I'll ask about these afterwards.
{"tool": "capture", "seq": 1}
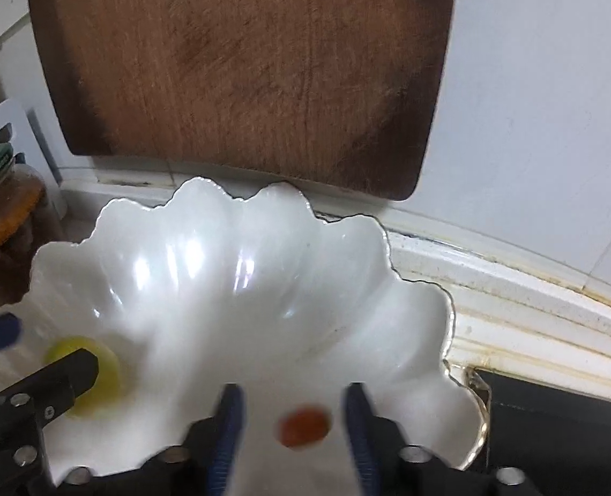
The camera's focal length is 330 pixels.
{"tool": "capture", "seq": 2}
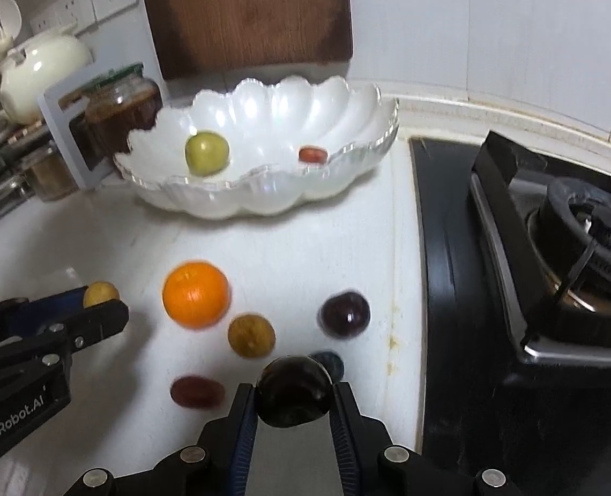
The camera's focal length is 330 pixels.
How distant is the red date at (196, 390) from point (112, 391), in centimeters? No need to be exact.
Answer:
Estimated: 7 centimeters.
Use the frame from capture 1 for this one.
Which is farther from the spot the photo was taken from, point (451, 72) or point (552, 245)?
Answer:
Point (552, 245) is farther.
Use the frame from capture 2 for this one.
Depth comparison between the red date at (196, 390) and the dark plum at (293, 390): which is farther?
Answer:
The red date, I'd say.
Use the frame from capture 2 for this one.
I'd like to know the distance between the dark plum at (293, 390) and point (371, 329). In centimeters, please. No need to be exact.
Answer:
~10 centimeters
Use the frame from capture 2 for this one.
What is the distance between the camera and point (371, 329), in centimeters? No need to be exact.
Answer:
Roughly 19 centimeters from the viewpoint.
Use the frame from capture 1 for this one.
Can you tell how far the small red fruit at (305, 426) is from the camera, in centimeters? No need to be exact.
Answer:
The small red fruit at (305, 426) sits about 16 centimeters away.
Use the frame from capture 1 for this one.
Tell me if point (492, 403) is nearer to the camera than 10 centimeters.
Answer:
nope
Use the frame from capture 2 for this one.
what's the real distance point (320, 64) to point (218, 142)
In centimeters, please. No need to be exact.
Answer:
17 centimeters or so.
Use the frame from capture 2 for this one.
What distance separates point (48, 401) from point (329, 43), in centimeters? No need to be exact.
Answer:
Around 42 centimeters, point to point.
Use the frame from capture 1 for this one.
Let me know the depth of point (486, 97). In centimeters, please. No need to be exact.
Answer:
It's 14 centimeters away.
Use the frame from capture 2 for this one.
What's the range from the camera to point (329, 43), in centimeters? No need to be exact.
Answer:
Estimated at 35 centimeters.
